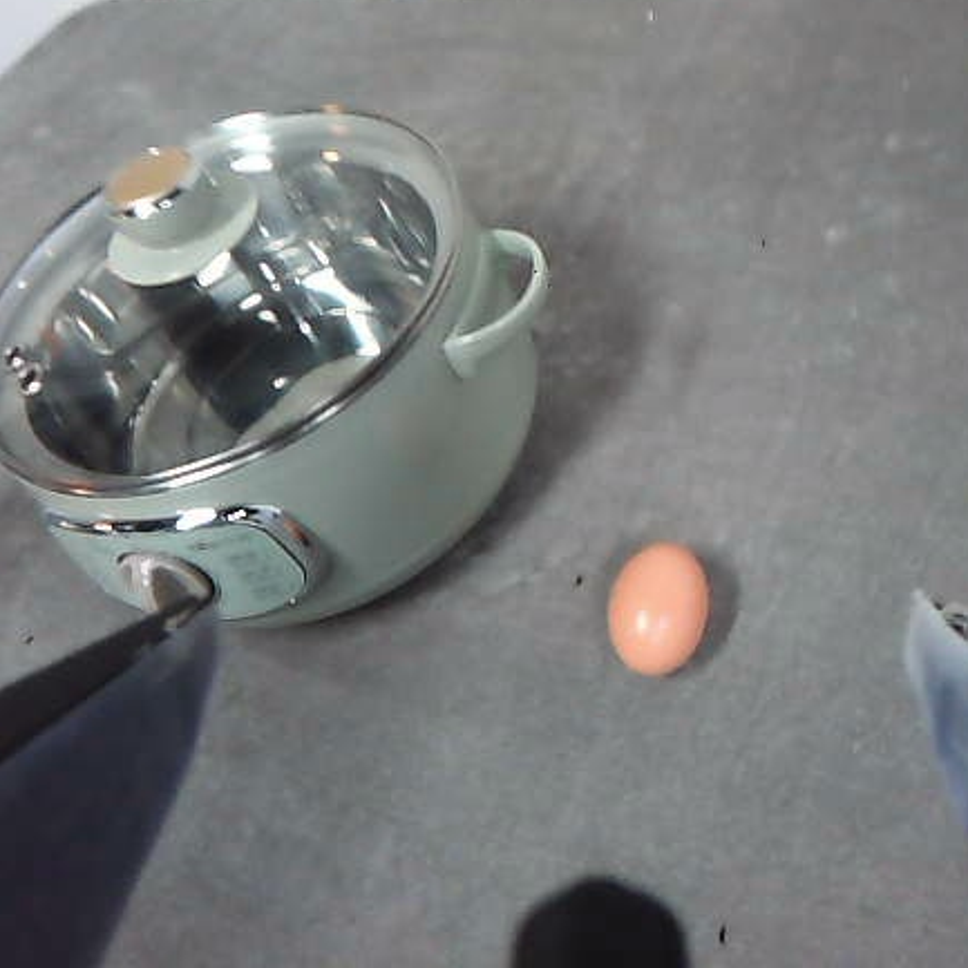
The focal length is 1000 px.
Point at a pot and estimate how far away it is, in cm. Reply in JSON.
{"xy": [253, 374], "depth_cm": 55.7}
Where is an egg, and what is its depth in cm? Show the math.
Position in the image: (662, 586)
Endpoints: (658, 544), (658, 674)
Size in pixels = 674 - 544 = 130 px
Actual size ≈ 5.5 cm
Depth = focal length · actual size / size in pixels = 1000 · 5.5 / 130 = 42.3 cm
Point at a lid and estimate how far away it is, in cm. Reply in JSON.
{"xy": [215, 302], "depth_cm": 53.0}
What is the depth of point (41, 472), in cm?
41.6
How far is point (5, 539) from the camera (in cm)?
57.9
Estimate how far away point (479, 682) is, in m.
0.454
